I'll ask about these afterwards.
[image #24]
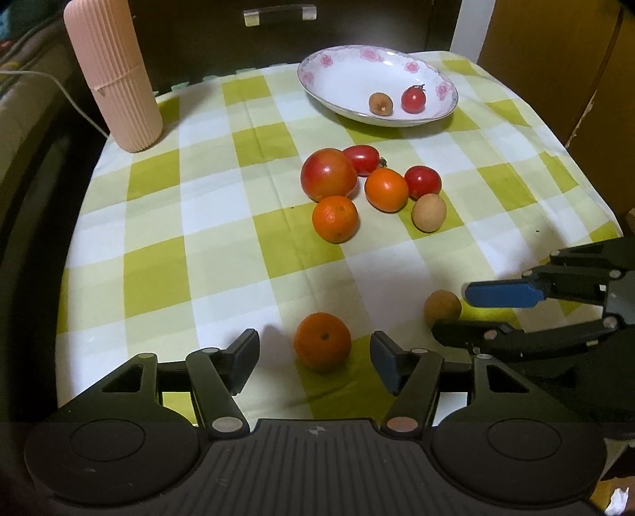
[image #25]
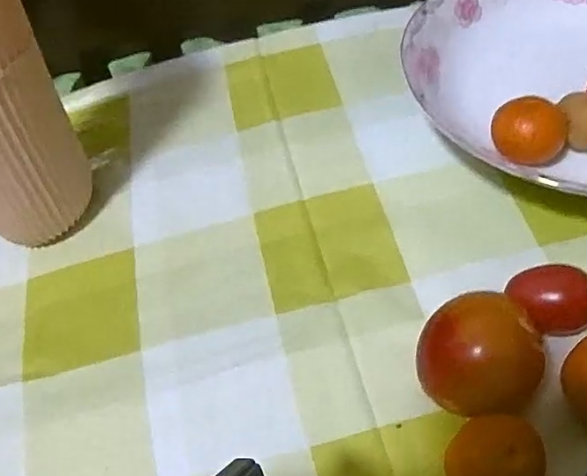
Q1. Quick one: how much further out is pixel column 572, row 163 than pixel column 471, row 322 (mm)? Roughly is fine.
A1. 76

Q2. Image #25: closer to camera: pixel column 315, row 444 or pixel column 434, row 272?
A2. pixel column 315, row 444

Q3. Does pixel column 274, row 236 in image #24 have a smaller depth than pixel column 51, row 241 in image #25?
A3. Yes.

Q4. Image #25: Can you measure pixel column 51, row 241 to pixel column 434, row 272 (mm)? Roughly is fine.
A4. 180

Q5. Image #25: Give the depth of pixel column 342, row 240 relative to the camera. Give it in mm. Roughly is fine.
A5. 277

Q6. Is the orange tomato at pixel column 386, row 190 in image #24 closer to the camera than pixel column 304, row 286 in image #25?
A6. Yes.

